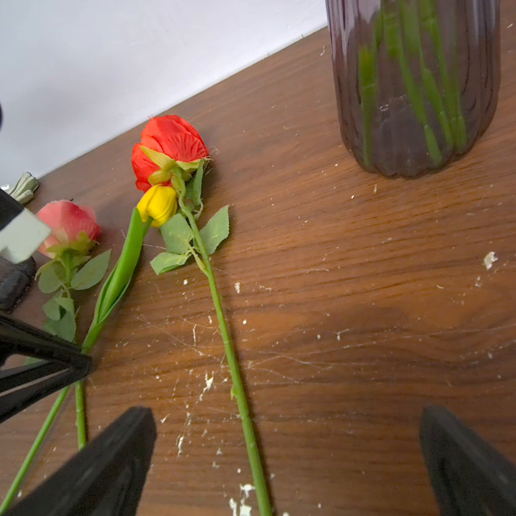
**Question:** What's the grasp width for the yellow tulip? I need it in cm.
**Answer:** 4.5 cm

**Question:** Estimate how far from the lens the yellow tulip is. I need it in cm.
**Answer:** 30.4 cm

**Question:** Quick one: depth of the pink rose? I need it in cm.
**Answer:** 33.8 cm

